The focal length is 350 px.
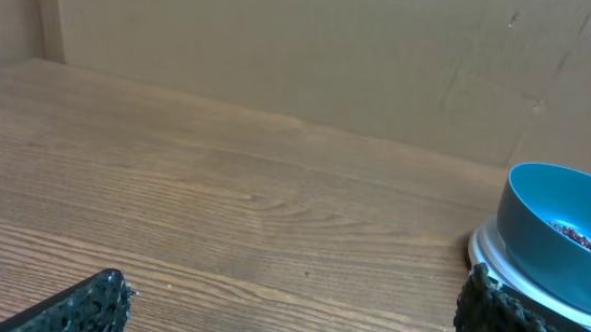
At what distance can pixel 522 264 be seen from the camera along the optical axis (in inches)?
11.86

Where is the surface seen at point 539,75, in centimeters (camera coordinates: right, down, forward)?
(37.9, -14.0, 53.2)

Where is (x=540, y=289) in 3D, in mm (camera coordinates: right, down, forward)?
(211, 106, 295)

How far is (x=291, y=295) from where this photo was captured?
292 millimetres

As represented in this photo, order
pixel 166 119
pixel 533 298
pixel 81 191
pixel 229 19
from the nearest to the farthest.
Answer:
pixel 533 298 < pixel 81 191 < pixel 166 119 < pixel 229 19

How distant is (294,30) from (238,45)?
0.096 meters

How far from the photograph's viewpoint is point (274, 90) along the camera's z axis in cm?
60.0

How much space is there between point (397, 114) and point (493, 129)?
0.163 meters

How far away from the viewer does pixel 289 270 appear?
315 millimetres

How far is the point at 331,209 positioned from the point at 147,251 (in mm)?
199

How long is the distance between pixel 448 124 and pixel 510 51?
0.462ft

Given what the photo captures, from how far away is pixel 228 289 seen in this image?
286 mm

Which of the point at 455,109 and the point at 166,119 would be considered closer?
the point at 166,119

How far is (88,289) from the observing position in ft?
0.261

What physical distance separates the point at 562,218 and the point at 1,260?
0.535 metres

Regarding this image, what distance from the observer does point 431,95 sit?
1.868ft

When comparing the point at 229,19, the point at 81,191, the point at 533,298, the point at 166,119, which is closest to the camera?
the point at 533,298

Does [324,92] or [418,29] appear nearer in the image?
[418,29]

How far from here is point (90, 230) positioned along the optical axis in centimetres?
31.3

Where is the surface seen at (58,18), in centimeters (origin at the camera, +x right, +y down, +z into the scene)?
(-40.1, -24.9, 59.3)

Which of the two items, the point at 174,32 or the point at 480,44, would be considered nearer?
the point at 480,44

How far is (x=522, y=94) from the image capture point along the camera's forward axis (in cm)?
54.9

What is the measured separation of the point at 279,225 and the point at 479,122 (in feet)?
1.353
